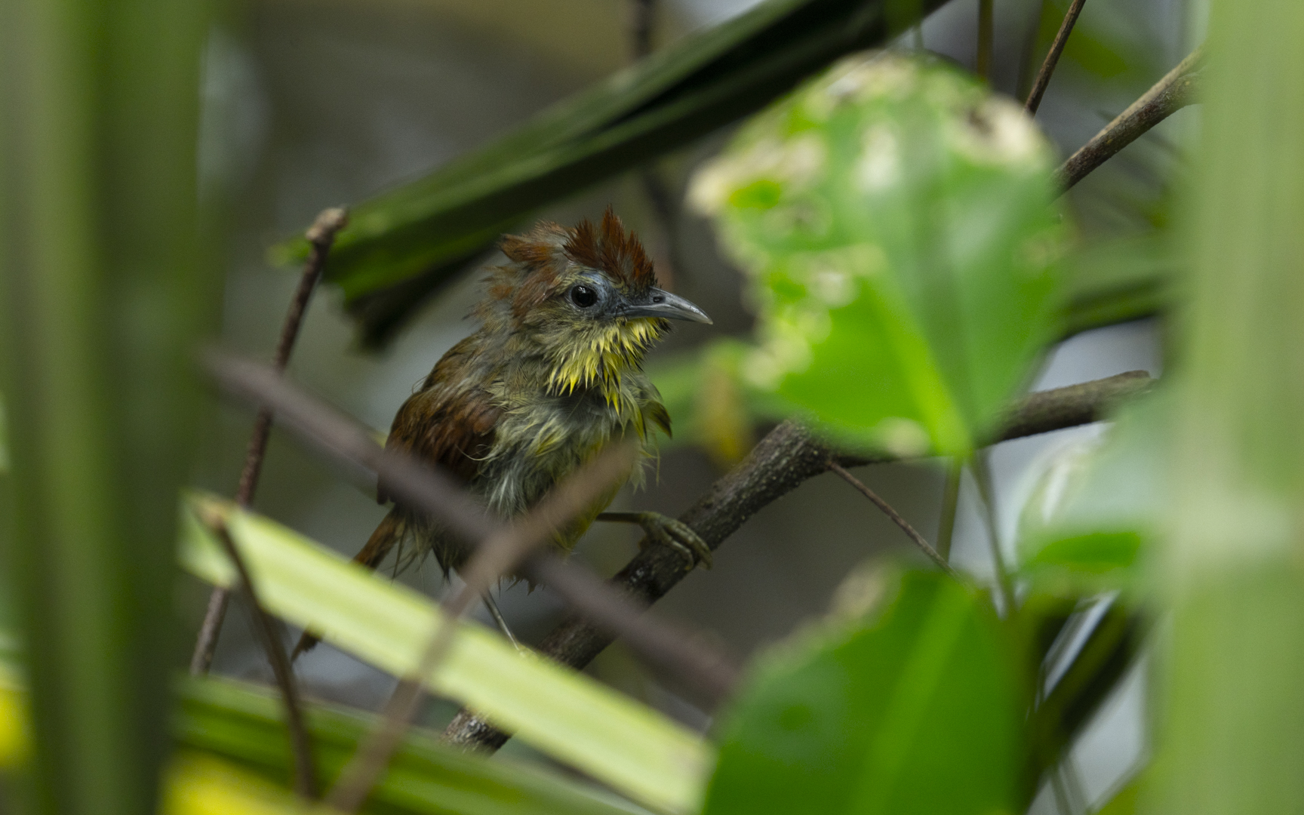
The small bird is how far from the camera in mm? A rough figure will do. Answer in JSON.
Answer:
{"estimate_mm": 305}
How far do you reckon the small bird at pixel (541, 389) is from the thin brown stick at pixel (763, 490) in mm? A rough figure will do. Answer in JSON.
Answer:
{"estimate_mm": 87}
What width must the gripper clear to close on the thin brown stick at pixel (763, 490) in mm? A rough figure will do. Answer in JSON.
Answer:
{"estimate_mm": 11}
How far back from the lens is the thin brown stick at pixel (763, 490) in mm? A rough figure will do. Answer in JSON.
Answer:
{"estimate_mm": 238}
